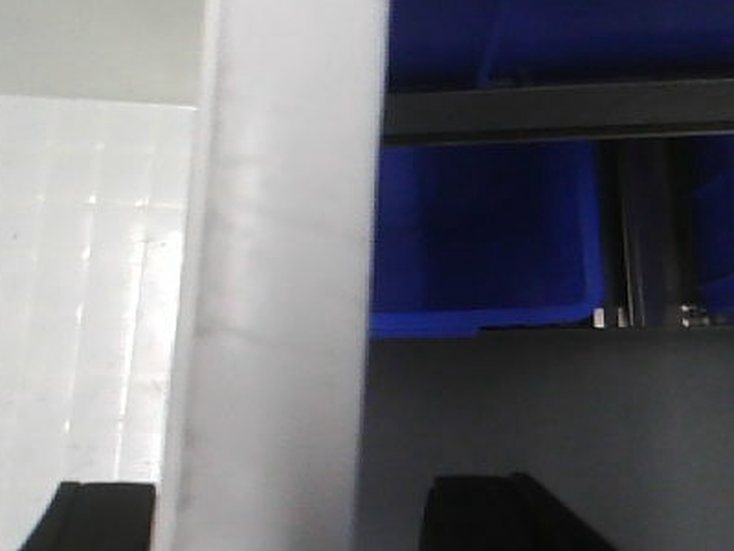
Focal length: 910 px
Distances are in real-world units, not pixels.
the spot at (175, 518) → the spot at (336, 531) length: 0.5 inches.
the spot at (243, 199) → the spot at (147, 425) length: 8.7 inches.
the spot at (511, 44) → the spot at (701, 112) length: 4.9 inches.
depth to the spot at (147, 425): 11.3 inches.
the spot at (175, 518) camera depth: 2.9 inches.
estimated depth of the spot at (646, 548): 45.6 inches.
